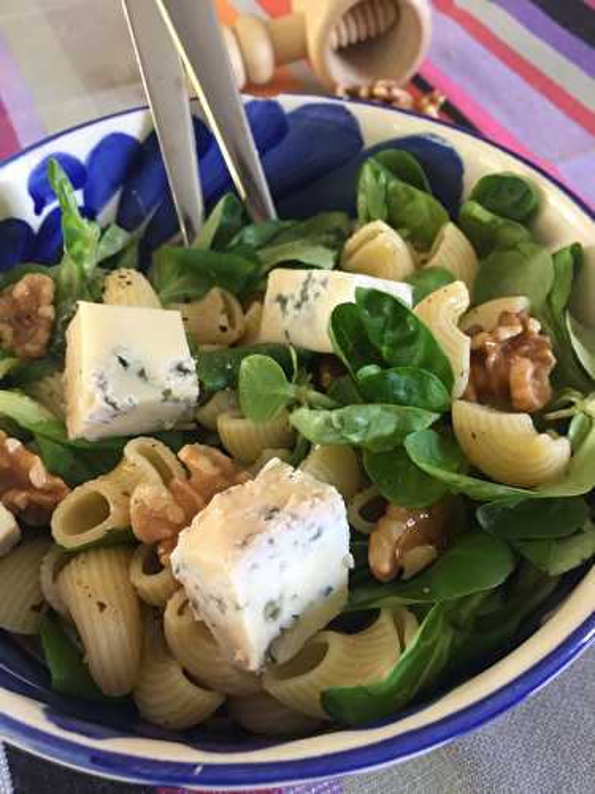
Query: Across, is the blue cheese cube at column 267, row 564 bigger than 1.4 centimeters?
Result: yes
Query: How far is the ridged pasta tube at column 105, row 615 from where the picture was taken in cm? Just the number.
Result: 23.0
